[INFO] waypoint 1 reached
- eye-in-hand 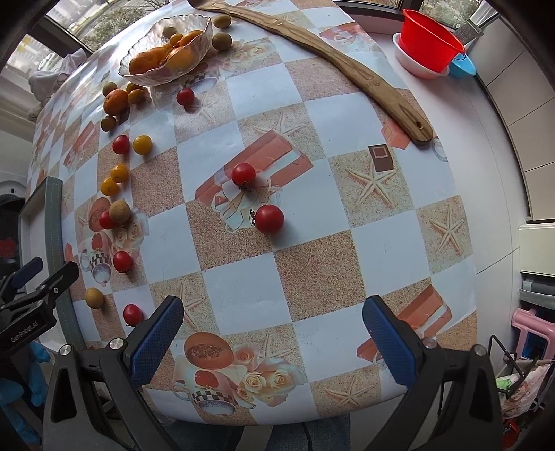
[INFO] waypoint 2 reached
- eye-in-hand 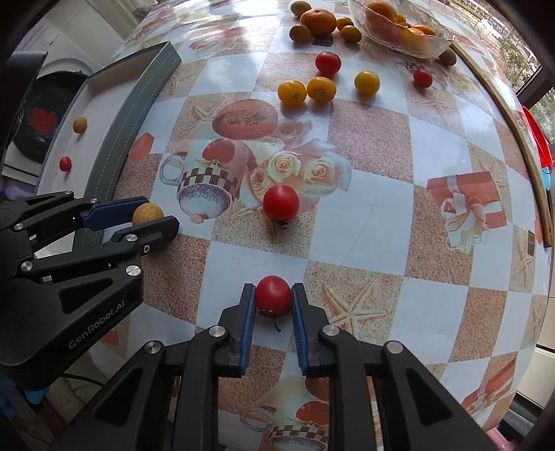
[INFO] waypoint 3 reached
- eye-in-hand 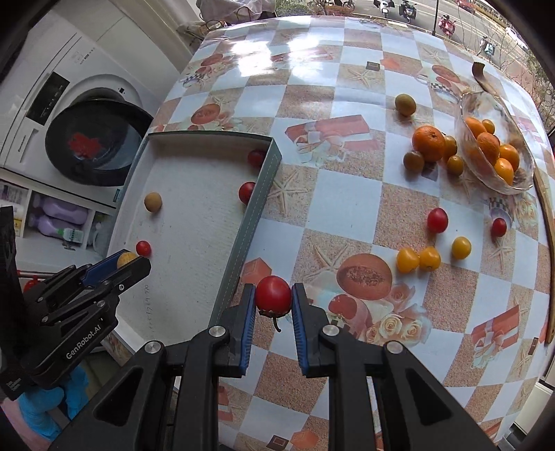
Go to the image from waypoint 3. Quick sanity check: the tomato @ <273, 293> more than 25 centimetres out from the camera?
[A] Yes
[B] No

B

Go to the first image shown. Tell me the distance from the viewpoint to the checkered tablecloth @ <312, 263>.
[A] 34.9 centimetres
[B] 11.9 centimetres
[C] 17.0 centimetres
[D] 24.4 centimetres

C

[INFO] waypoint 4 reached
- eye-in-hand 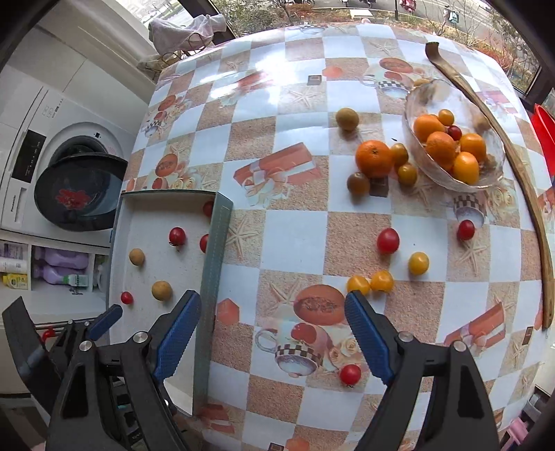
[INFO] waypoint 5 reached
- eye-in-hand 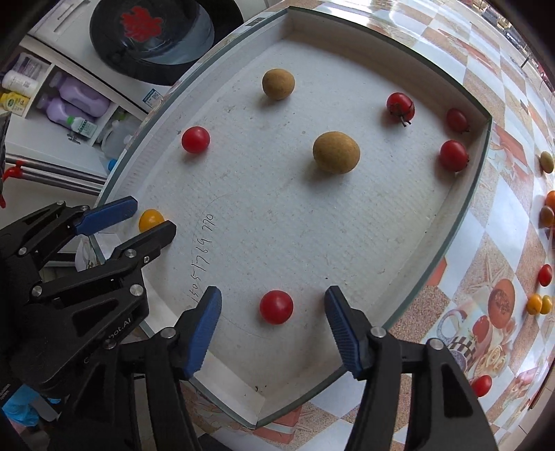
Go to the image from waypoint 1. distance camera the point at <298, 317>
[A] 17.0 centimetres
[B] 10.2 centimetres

A

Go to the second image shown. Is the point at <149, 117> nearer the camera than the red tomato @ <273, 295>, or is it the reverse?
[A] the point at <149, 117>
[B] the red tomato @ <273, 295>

B

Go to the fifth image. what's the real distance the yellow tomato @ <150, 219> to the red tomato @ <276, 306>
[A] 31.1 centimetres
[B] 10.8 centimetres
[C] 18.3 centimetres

B

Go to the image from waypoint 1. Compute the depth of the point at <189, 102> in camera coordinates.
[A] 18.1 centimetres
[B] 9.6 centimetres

A

